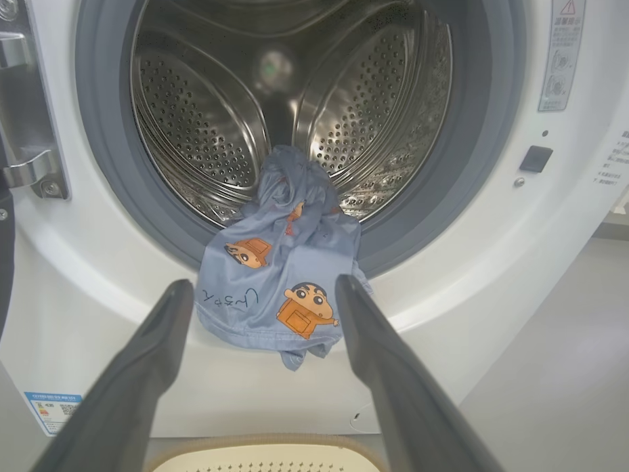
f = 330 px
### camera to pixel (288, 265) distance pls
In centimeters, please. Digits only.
31.3

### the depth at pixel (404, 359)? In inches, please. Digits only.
2.9

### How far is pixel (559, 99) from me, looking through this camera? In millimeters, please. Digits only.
290

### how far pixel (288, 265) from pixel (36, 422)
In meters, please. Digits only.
0.421

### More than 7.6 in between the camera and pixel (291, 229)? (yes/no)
Yes.

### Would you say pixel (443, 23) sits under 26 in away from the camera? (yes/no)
Yes.

